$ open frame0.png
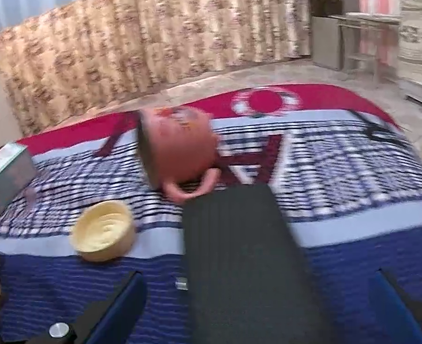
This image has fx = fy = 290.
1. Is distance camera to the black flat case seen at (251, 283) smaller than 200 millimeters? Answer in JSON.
{"result": true}
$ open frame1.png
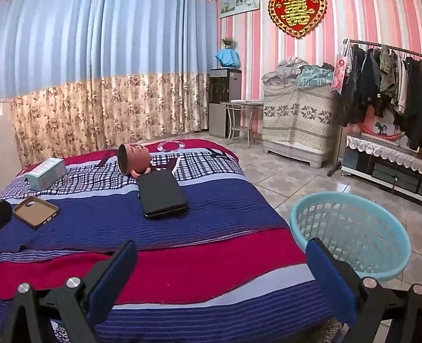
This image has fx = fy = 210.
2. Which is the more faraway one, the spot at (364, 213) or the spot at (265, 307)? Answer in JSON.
{"result": "spot at (364, 213)"}
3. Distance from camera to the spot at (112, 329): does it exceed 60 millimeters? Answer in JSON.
{"result": true}
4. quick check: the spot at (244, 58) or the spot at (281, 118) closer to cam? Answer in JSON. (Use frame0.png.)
{"result": "spot at (281, 118)"}
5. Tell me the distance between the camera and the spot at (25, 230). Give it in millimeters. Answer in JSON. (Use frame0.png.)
{"result_mm": 269}
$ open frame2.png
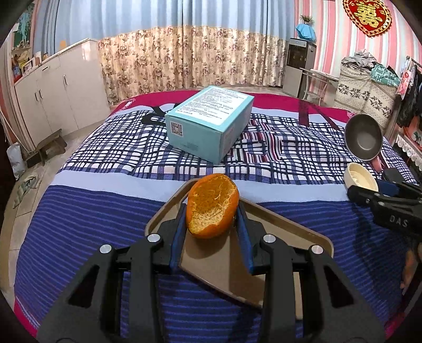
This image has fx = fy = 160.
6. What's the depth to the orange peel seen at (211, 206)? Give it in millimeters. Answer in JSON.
{"result_mm": 103}
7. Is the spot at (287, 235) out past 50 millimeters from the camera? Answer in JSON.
{"result": true}
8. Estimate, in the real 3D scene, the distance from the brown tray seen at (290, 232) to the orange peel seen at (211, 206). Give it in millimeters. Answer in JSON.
{"result_mm": 75}
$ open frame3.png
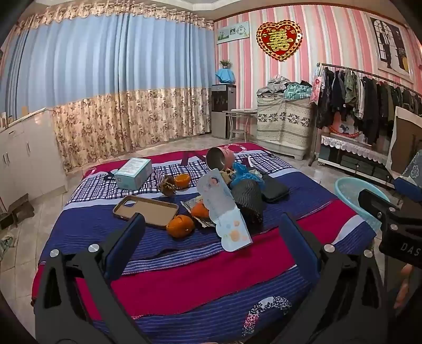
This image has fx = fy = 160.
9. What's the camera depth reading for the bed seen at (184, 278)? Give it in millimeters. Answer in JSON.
{"result_mm": 196}
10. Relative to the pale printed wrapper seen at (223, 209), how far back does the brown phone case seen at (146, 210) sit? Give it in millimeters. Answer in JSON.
{"result_mm": 55}
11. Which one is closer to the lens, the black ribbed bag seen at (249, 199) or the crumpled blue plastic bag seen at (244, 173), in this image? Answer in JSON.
{"result": "black ribbed bag"}
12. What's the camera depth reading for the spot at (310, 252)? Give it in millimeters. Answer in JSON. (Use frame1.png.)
{"result_mm": 94}
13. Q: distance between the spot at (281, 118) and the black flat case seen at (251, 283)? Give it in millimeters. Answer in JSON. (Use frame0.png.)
{"result_mm": 222}
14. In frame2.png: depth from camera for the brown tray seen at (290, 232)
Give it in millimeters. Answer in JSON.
{"result_mm": 118}
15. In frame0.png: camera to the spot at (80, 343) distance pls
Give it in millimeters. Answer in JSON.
{"result_mm": 65}
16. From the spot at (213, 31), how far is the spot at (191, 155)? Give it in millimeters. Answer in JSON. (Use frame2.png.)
{"result_mm": 2323}
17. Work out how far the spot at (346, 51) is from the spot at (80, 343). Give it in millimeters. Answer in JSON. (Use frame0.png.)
{"result_mm": 2730}
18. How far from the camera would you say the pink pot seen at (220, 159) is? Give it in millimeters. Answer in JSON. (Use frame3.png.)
{"result_mm": 491}
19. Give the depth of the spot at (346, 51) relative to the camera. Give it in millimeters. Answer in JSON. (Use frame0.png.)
{"result_mm": 2219}
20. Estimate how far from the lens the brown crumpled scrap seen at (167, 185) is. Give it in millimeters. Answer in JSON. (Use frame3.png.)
{"result_mm": 362}
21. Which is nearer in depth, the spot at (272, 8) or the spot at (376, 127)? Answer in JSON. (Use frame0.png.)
{"result": "spot at (376, 127)"}
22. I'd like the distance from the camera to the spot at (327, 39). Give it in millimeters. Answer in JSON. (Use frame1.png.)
{"result_mm": 1722}
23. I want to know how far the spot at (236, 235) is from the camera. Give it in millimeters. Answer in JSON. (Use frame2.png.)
{"result_mm": 119}
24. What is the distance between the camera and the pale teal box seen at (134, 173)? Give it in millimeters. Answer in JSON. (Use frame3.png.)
{"result_mm": 404}
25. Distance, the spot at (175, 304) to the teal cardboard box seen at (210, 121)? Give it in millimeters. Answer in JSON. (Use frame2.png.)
{"result_mm": 158}
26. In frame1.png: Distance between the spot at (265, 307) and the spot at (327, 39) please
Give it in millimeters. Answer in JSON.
{"result_mm": 2622}
